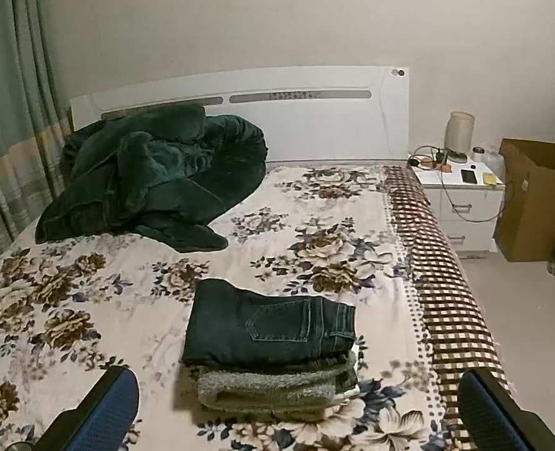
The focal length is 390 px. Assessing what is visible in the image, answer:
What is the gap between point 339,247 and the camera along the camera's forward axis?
1.239 meters

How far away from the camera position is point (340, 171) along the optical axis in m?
1.774

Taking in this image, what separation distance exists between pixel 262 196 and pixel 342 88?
68.6cm

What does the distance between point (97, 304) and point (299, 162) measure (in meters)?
1.200

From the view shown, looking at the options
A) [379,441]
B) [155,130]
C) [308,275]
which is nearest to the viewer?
[379,441]

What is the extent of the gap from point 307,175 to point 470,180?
0.798m

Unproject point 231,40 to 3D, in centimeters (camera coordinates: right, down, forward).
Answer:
(-23.2, -91.3, 173.7)

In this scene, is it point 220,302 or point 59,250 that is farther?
point 59,250

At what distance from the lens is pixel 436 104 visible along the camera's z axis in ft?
5.957

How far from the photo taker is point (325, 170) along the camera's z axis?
1.800 meters

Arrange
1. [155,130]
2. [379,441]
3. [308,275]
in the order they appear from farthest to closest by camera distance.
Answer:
[155,130] → [308,275] → [379,441]

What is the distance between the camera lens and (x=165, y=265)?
121.6cm

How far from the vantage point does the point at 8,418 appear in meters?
0.696

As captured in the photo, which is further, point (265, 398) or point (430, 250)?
point (430, 250)

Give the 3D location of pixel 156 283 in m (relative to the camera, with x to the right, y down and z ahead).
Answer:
(-0.373, 0.173, 1.135)

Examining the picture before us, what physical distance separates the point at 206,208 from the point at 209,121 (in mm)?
522

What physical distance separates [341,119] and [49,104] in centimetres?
158.2

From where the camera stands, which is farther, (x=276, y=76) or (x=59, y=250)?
(x=276, y=76)

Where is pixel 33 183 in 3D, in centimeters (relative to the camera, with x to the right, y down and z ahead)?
(-130.1, -25.0, 175.5)

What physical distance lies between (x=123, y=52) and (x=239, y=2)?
0.655 m

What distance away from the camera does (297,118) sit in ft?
6.055

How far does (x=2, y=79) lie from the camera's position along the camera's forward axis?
1406 mm

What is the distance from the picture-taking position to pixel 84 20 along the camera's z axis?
1686mm
